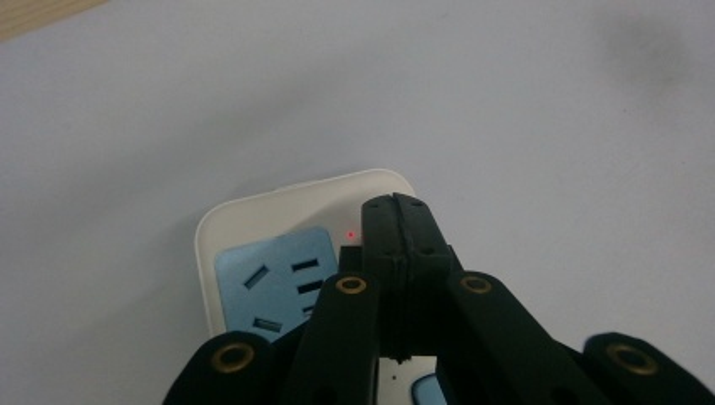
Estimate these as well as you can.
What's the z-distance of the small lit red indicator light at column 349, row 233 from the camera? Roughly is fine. 11 cm.
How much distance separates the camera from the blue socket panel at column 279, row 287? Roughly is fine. 10 cm.
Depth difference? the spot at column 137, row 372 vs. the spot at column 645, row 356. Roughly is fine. 6 cm.
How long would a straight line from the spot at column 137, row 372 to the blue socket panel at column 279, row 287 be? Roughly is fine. 6 cm.
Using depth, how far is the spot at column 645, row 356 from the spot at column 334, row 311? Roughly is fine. 5 cm.
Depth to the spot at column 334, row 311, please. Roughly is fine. 6 cm.
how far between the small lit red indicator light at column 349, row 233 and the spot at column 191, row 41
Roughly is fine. 12 cm.
